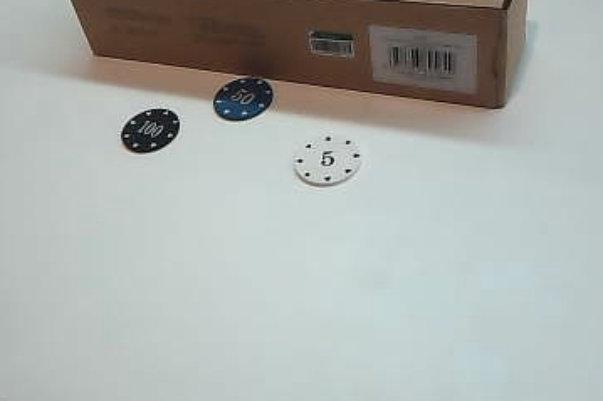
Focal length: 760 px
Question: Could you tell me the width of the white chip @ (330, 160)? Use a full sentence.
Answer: The width of the white chip @ (330, 160) is 0.037 metres.

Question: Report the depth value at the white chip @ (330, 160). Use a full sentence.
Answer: In this image, the depth of the white chip @ (330, 160) is roughly 0.435 metres.

